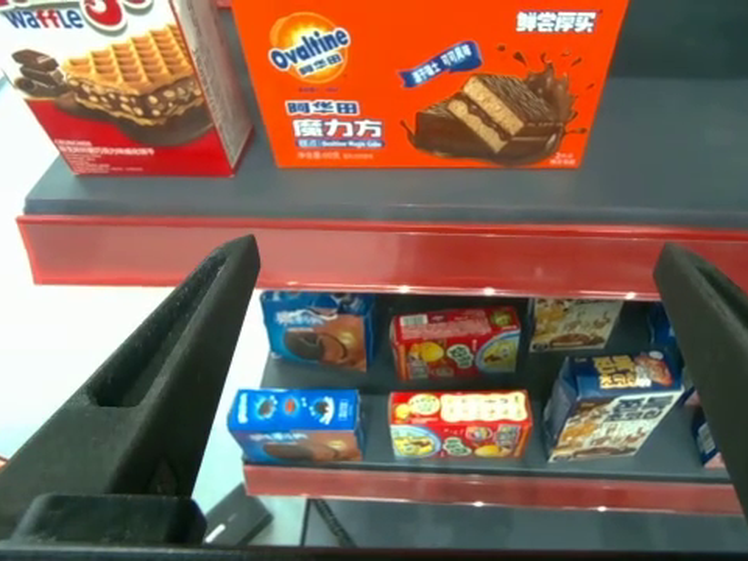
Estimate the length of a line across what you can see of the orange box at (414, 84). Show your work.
Actual size ≈ 16.7 cm
Edge pixels: (254, 84), (602, 84)
Size in pixels = 602 - 254 = 348 px
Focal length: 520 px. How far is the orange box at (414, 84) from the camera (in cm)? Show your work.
Distance = focal length × actual size / size in pixels = 520 × 16.7 / 348 = 25.0 cm
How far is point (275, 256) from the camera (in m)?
0.274
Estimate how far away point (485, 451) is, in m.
0.552
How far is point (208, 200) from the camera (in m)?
0.274
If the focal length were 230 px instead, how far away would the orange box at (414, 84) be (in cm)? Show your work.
Distance = focal length × actual size / size in pixels = 230 × 16.7 / 348 = 11.0 cm
